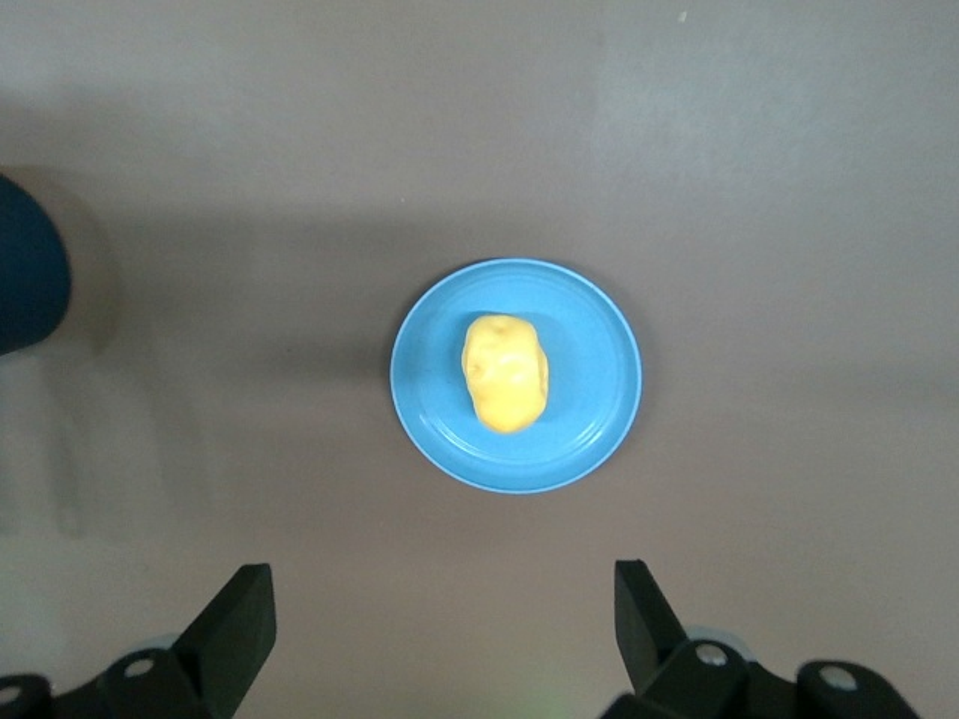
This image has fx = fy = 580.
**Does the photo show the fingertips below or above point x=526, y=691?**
Above.

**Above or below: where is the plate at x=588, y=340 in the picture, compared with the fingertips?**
Above.

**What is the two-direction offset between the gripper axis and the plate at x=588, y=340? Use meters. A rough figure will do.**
Right by 0.10 m, then up by 0.04 m.

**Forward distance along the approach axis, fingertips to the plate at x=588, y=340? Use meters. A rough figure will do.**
Roughly 0.30 m.

